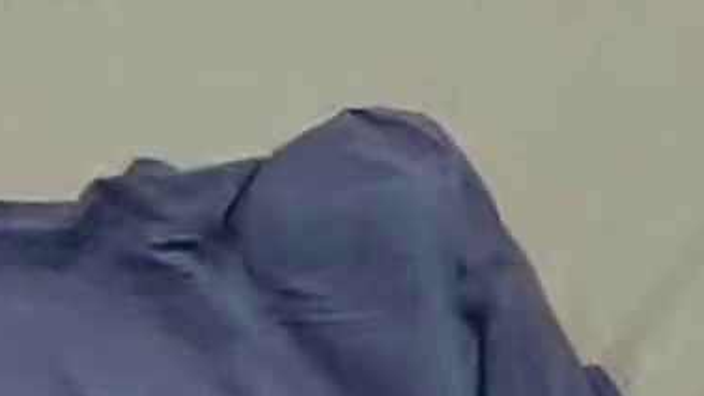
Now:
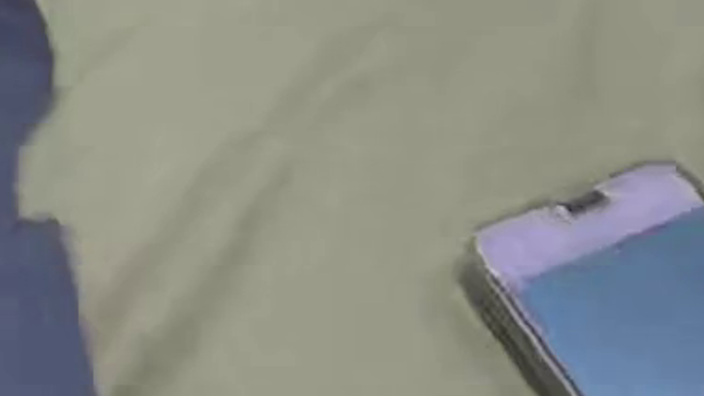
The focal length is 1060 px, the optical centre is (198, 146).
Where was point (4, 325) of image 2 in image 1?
out of view
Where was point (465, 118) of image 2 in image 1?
out of view
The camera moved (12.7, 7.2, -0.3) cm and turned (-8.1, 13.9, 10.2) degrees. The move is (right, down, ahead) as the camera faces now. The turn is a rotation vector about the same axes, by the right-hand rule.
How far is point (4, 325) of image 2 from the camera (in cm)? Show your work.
Same point in image 1: out of view, so can't triangulate
Depth by eye ≈ 25.2 cm
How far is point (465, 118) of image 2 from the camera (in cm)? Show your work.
Same point in image 1: out of view, so can't triangulate
Depth by eye ≈ 32.9 cm
